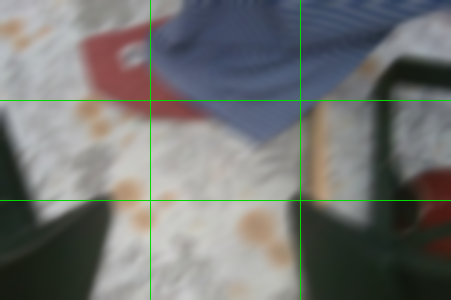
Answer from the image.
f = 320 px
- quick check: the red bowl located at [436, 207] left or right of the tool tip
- right
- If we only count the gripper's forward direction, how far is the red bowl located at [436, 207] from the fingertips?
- roughly 3.2 in
